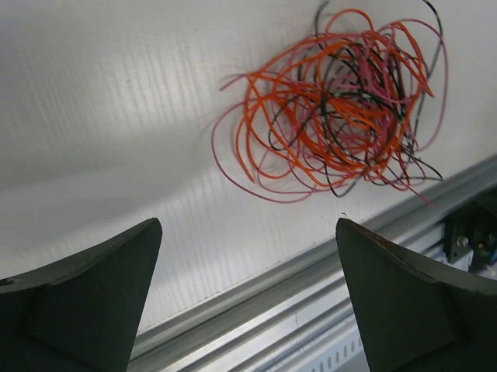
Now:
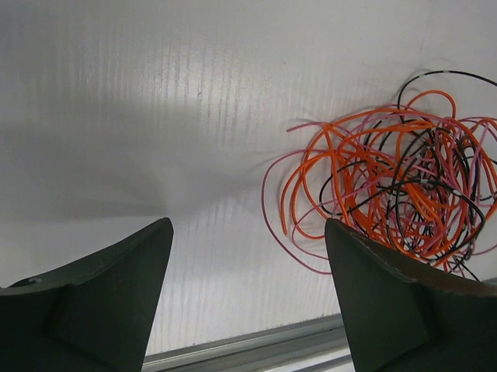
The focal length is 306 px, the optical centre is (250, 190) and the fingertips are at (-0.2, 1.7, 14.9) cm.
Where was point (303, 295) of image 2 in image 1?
[290, 230]
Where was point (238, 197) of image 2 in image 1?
[197, 162]
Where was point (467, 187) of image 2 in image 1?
[393, 88]
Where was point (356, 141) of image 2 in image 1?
[288, 79]
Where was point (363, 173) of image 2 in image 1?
[304, 107]
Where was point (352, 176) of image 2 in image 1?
[294, 112]
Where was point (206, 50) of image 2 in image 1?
[119, 41]
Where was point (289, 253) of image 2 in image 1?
[262, 197]
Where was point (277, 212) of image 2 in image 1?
[238, 164]
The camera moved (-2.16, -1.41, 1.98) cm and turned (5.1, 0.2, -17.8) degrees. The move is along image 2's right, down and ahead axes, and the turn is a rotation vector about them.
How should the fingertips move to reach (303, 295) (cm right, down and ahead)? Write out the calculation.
Match in image 1: (290, 230)
Lens distortion: small
With the camera's turn undone = (290, 230) rotated by (-5.1, -0.2, 17.8) degrees = (271, 268)
Parallax in x = 271 - 303 = -32 px
Pixels from centre = 271 - 250 = 21 px
Depth = (focal length * move right - pixels from centre * move ahead) / parallax = (306 * (-2.16) - 21 * 1.98) / (-32) = (-660.96 - 41.58) / (-32) = -702.54 / (-32) = 22.0 cm
Right of the camera = (x - centre x) * depth / focal length = (303 - 250) * 22.0 / 306 = 3.8 cm
Down from the camera = (y - centre y) * depth / focal length = (295 - 190) * 22.0 / 306 = 7.5 cm
Offset = (right, down, depth) - fingertips = (3.8, 7.5, 22.0) - (-0.2, 1.7, 14.9) = (4.0, 5.8, 7.1) cm
Between the fingers? no
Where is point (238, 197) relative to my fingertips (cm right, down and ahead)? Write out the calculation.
Match in image 1: (197, 162)
Lens distortion: small
With the camera's turn undone = (197, 162) rotated by (-5.1, -0.2, 17.8) degrees = (203, 174)
Parallax in x = 203 - 238 = -35 px
Pixels from centre = 203 - 250 = -47 px
Depth = (focal length * move right - pixels from centre * move ahead) / parallax = (306 * (-2.16) - (-47) * 1.98) / (-35) = (-660.96 - (-93.06)) / (-35) = -567.9 / (-35) = 16.2 cm
Right of the camera = (x - centre x) * depth / focal length = (238 - 250) * 16.2 / 306 = -0.6 cm
Down from the camera = (y - centre y) * depth / focal length = (197 - 190) * 16.2 / 306 = 0.4 cm
Offset = (right, down, depth) - fingertips = (-0.6, 0.4, 16.2) - (-0.2, 1.7, 14.9) = (-0.4, -1.3, 1.3) cm
Between the fingers? no
